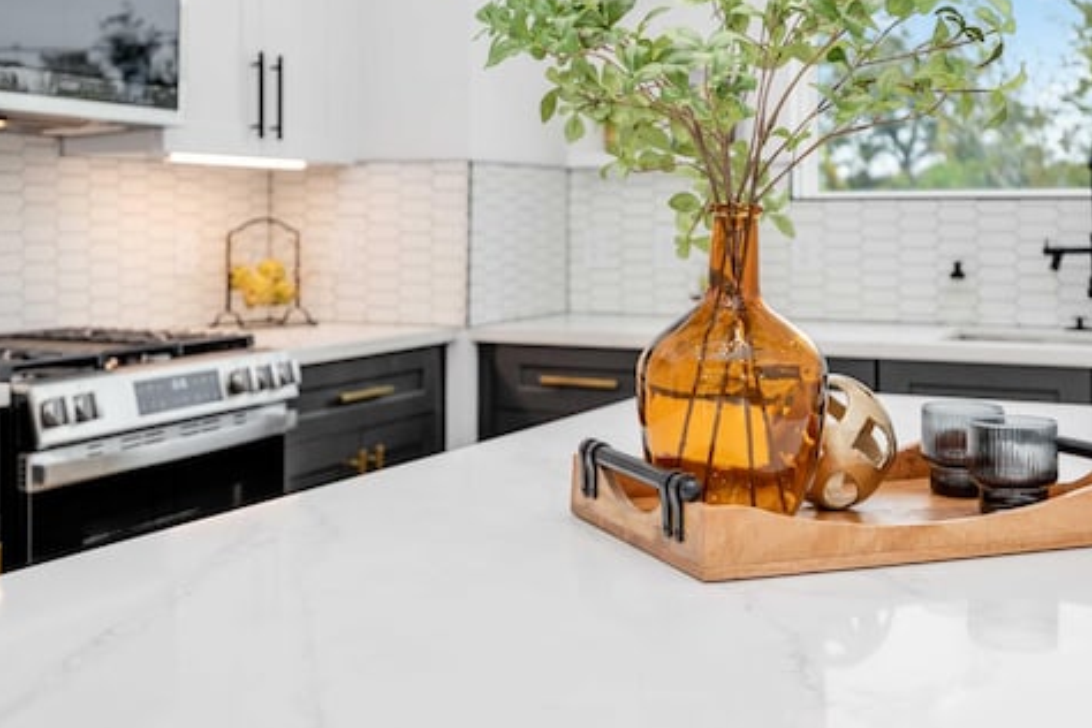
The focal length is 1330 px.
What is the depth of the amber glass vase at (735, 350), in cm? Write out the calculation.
Opposite edges: (744, 206), (723, 505)
Real size ≈ 29.7 cm
Size in the image = sqrt((744 - 723)^2 + (505 - 206)^2) = 300 px
Depth = focal length * real size / size in the image = 1330 * 29.7 / 300 = 131.7 cm
